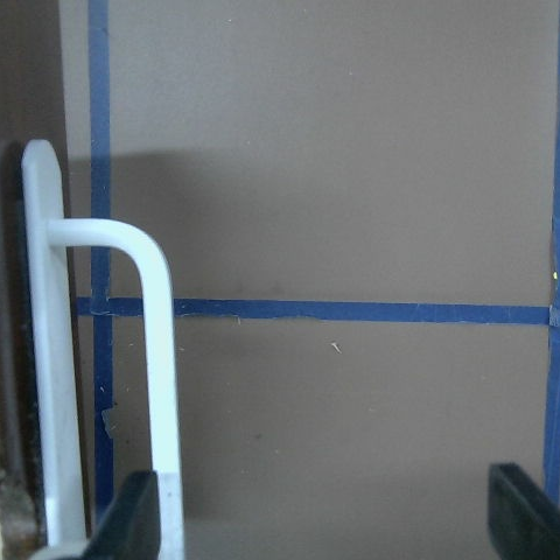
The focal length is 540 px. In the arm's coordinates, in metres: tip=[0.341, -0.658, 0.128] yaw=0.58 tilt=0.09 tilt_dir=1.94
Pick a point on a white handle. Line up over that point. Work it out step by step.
White handle: pixel (50, 232)
Spot straight below the gripper: (301, 388)
Error right in the image ≈ -0.069 m
Error up in the image ≈ 0.072 m
Image right, in the arm's axes = (cos(yaw), sin(yaw)) = (cos(0.58), sin(0.58)) = (0.836, 0.548)
Image up, in the arm's axes = (-sin(yaw), cos(yaw)) = (-0.548, 0.836)
Move = error right × image right + error up × image up = -0.069 × (0.836, 0.548) + 0.072 × (-0.548, 0.836) = (-0.097, 0.022) m
Goal = tip + move = (0.341, -0.658) + (-0.097, 0.022) = (0.244, -0.636) m
Length of the move = √((-0.097)² + 0.022²) = 0.099 m
Lined up before moving (within 0.02 m)? 0.099 ≥ 0.02, so no
